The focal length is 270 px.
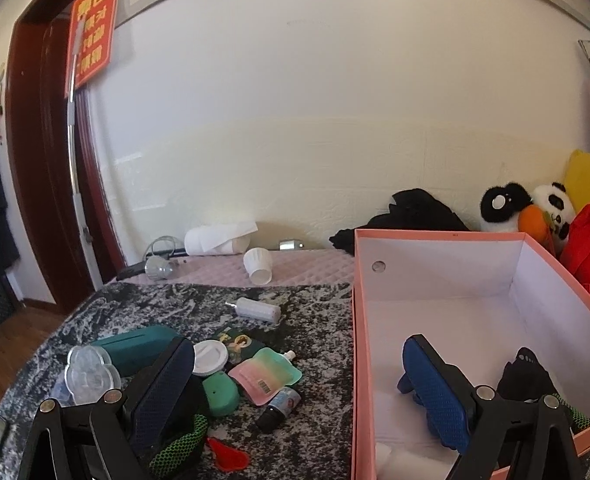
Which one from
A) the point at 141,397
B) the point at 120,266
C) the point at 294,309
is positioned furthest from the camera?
the point at 120,266

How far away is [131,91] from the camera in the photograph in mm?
619

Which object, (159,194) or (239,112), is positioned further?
(159,194)

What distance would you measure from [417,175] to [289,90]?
0.368 meters

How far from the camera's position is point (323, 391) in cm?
28.0

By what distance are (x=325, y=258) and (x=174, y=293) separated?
13.20 inches

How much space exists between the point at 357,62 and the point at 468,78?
0.276 m

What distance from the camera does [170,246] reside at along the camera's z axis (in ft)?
2.634

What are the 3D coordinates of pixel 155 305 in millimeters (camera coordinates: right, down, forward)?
(-281, 126, 474)

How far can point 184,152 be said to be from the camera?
675mm

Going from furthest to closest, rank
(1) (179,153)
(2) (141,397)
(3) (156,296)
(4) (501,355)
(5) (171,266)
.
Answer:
(1) (179,153), (5) (171,266), (3) (156,296), (4) (501,355), (2) (141,397)

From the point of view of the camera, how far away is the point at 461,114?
0.509m

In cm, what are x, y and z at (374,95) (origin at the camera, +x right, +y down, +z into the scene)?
(18.2, -33.9, 54.1)

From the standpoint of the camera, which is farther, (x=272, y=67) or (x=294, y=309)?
(x=272, y=67)

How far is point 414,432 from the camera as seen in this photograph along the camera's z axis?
0.206m

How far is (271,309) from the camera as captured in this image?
1.323ft

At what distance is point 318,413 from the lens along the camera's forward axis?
253mm

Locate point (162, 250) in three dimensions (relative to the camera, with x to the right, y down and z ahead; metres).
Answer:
(-0.433, 0.028, 0.803)

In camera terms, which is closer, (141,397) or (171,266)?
(141,397)

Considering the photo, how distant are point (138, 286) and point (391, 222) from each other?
0.632 metres

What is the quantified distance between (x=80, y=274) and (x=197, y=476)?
156.9cm

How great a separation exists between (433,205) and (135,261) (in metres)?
0.981

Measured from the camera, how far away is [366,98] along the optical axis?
0.547 meters
